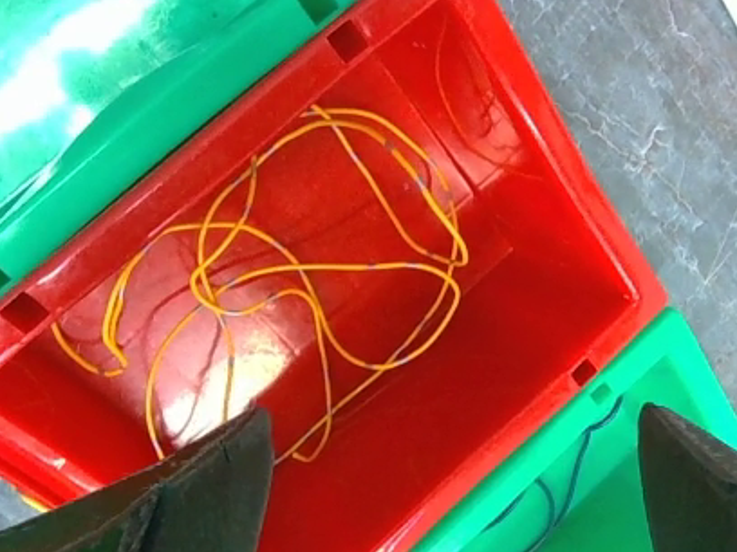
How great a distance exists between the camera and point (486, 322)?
0.246 m

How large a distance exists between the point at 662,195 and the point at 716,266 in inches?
1.89

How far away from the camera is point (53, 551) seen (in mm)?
81

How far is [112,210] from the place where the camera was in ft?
0.519

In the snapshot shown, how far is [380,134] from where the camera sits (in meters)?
0.244

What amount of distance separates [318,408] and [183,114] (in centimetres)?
13.3

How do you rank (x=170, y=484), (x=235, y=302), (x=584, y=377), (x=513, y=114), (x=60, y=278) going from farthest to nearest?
(x=235, y=302)
(x=584, y=377)
(x=513, y=114)
(x=60, y=278)
(x=170, y=484)

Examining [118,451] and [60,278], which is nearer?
[60,278]

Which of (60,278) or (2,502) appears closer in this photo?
(60,278)

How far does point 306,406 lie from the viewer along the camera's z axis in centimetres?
25.8

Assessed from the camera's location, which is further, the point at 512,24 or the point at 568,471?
the point at 568,471

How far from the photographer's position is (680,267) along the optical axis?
29.9 cm

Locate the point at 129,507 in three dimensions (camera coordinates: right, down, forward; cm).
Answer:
(-3.1, 3.1, 9.6)

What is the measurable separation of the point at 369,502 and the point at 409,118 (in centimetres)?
12.8

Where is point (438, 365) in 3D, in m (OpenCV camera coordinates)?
(0.025, 0.031, 0.245)

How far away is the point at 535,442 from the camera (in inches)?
7.91

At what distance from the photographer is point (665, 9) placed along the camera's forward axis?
0.880 ft

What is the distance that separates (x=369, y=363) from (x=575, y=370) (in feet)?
0.280

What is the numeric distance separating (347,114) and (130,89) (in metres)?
0.075

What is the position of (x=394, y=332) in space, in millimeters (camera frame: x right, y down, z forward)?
(10, 21, 261)

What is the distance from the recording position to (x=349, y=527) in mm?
210

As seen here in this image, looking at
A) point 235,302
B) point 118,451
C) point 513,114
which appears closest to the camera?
point 513,114

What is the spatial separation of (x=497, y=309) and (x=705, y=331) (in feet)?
0.425
